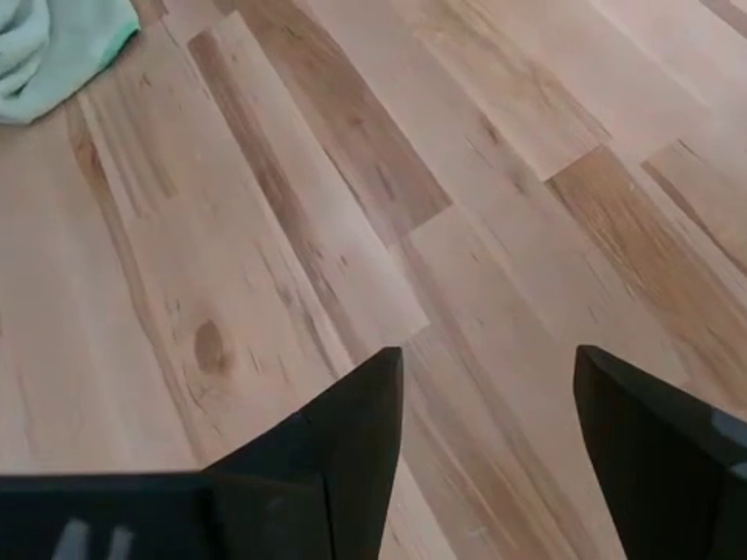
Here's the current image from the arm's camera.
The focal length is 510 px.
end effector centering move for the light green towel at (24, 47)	Left: 11.9 in, then up: 3.4 in.
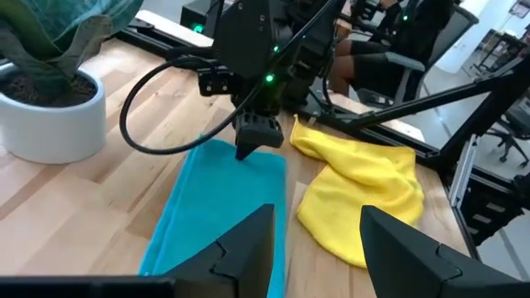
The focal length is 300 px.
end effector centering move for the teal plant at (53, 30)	Left: 9.4 in, then up: 3.2 in.
